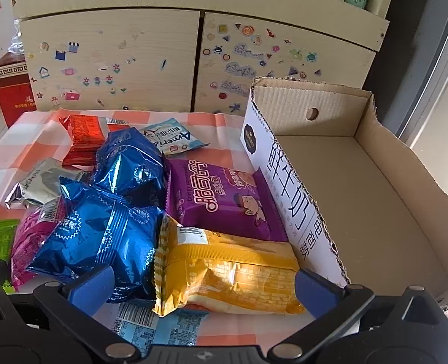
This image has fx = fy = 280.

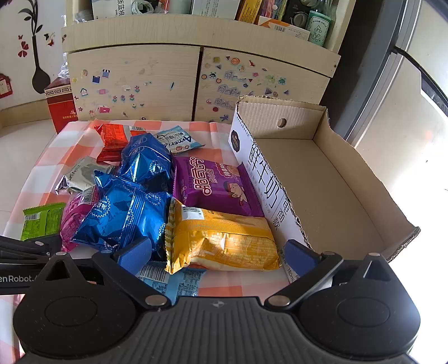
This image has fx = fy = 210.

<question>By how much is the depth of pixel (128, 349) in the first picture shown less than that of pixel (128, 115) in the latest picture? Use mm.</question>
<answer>334 millimeters</answer>
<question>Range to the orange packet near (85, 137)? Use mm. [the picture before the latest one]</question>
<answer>269 millimeters</answer>
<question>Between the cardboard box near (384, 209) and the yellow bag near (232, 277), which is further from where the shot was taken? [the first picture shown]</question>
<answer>the cardboard box</answer>
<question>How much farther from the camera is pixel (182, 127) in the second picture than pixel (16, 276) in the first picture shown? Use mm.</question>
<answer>213 millimeters</answer>
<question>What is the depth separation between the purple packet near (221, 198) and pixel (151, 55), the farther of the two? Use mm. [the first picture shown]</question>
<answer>116 millimeters</answer>
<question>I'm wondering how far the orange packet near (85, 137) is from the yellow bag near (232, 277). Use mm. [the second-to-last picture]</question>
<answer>209 millimeters</answer>
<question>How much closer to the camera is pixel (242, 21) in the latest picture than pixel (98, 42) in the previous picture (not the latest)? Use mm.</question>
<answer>66 millimeters</answer>
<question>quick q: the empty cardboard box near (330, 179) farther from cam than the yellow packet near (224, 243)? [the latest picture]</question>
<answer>yes</answer>
